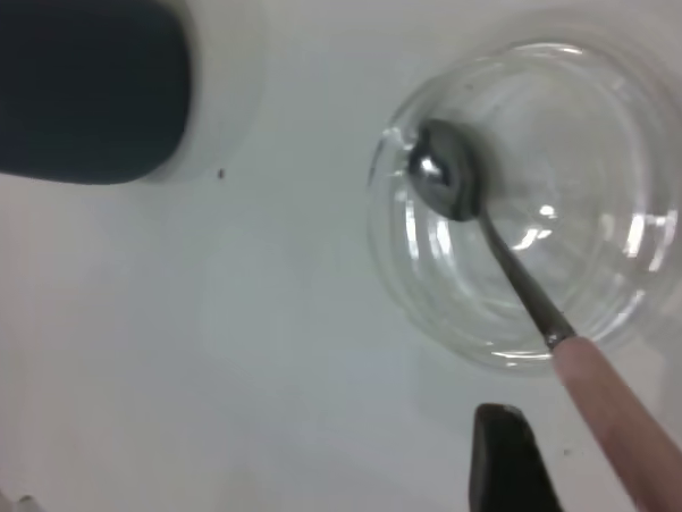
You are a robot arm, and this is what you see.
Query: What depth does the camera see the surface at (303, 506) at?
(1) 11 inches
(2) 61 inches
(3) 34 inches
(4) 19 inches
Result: 1
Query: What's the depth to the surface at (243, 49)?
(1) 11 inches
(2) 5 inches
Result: 1
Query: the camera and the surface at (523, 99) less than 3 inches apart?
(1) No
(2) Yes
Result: 1
